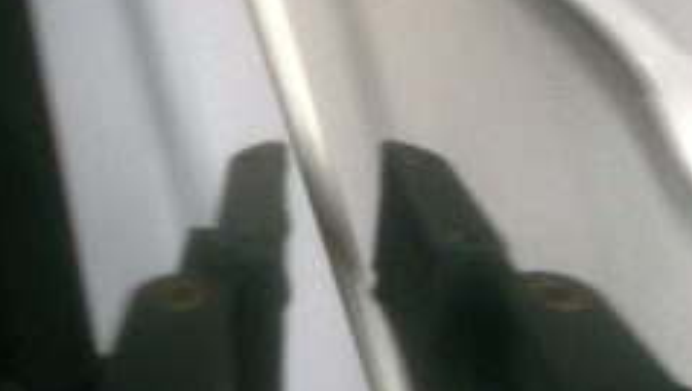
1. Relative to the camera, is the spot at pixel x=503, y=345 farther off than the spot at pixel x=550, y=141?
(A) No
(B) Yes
A
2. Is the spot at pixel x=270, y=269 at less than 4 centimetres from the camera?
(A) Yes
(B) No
B
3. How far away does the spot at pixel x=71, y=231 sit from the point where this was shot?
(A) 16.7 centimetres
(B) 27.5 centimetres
A
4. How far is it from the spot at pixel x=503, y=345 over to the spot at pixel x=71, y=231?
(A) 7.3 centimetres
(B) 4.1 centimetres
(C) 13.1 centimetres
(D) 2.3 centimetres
C
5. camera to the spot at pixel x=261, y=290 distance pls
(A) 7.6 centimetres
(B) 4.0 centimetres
A
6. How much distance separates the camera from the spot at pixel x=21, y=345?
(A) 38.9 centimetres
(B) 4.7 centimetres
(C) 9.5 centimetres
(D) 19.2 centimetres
D
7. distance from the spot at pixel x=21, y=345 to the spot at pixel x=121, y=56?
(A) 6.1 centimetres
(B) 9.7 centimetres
B
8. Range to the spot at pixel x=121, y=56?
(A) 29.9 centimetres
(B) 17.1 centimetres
B
